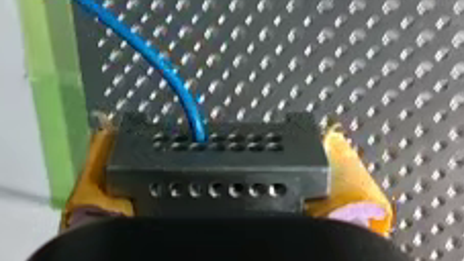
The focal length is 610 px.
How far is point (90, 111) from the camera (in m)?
0.489
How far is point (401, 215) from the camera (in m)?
0.414
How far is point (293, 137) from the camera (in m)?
0.119
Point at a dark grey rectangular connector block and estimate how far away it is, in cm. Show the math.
Pixel: (250, 172)
Edges: (109, 165), (328, 165)
Size in pixels = 328 - 109 = 219 px
Physical size ≈ 3.9 cm
Depth = focal length * physical size / size in pixels = 610 * 3.9 / 219 = 10.9 cm
